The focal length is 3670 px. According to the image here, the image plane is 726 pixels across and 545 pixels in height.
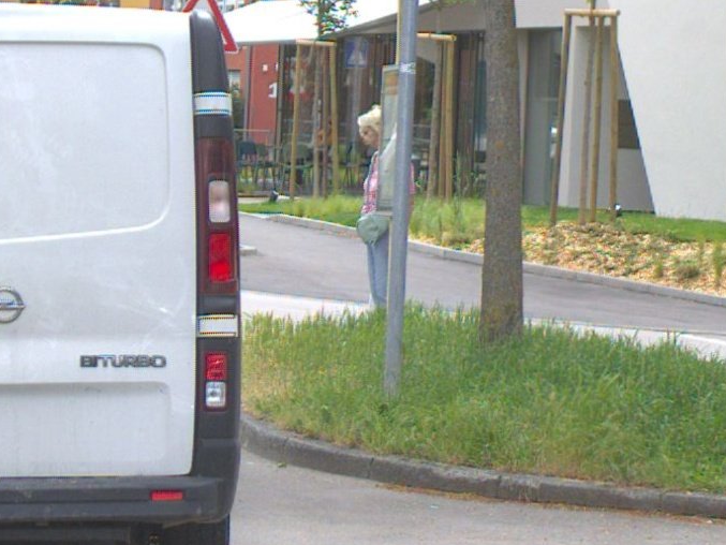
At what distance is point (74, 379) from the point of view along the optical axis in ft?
36.5

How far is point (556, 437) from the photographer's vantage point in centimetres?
1606

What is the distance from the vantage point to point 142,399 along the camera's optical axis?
1114 centimetres

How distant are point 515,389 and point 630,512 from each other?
181 centimetres

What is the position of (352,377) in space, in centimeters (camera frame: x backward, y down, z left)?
(-1879, 53, 6)

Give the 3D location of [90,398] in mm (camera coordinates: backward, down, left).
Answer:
(-11114, 380, 823)

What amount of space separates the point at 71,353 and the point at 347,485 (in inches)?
202

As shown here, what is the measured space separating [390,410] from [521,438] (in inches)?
46.9

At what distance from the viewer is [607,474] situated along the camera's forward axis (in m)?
15.6

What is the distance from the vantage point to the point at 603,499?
15.3 m

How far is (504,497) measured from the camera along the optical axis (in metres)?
15.6

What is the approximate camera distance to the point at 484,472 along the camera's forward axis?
15.9m

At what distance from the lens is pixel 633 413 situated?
52.2 ft

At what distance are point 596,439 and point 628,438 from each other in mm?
135

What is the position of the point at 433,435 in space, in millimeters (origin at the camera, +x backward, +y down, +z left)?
(-16427, 719, -314)

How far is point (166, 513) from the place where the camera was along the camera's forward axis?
11.0 metres

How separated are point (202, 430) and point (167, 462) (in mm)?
146
